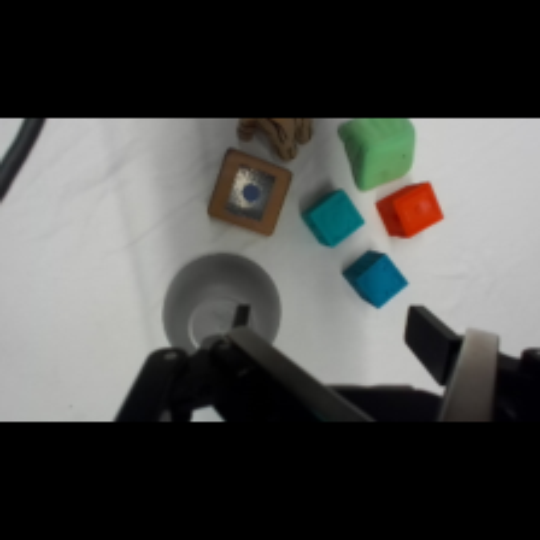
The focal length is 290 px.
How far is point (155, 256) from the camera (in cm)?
41.7
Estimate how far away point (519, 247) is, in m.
0.485
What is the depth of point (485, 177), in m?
0.459
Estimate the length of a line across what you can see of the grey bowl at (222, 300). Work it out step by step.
Actual span ~ 15.9 cm
Opposite edges: (166, 307), (278, 293)
Apparent span = sqrt((278 - 166)**2 + (307 - 293)**2) = 113 px
